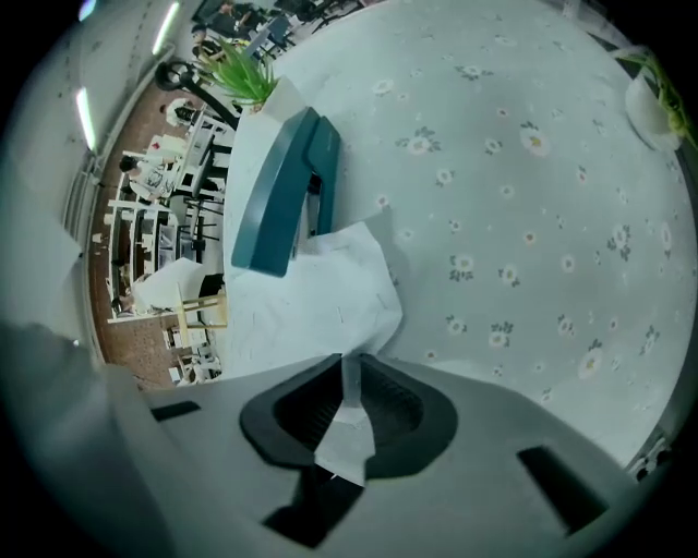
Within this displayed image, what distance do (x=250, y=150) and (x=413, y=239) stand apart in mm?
279

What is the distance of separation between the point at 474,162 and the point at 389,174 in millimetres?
56

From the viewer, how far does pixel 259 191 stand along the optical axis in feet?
0.287

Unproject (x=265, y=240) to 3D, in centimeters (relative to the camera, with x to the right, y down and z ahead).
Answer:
(-4.7, -1.9, 8.4)

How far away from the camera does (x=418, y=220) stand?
0.095 m

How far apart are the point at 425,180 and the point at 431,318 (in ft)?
0.285

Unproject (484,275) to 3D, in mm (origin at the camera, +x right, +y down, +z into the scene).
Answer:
(75, 0, 77)

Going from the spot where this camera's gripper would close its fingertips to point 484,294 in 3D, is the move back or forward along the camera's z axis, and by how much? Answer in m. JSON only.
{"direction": "back", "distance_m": 0.029}

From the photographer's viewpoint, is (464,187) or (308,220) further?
(308,220)

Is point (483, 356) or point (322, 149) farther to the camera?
point (322, 149)

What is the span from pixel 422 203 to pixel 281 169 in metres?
0.088

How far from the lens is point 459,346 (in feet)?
0.278

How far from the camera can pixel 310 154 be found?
0.315 feet

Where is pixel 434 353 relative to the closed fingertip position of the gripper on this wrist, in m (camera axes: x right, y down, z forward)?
(0.060, -0.003, -0.014)

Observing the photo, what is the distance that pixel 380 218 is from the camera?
0.350 feet

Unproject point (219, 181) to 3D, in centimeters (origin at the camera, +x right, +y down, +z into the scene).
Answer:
(-206.1, -147.3, 196.4)

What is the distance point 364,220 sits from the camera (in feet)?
0.368

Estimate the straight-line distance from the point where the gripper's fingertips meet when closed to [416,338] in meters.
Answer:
0.051

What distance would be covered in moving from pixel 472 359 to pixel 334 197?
5.89 inches

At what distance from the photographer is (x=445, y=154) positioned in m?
0.082

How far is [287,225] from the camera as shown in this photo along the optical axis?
9.4 cm

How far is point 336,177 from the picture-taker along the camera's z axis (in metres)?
0.122

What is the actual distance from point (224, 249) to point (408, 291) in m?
0.303

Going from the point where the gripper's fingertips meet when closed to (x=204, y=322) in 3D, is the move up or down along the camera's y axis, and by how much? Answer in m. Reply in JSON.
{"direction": "down", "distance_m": 0.993}

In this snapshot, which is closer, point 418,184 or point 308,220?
point 418,184
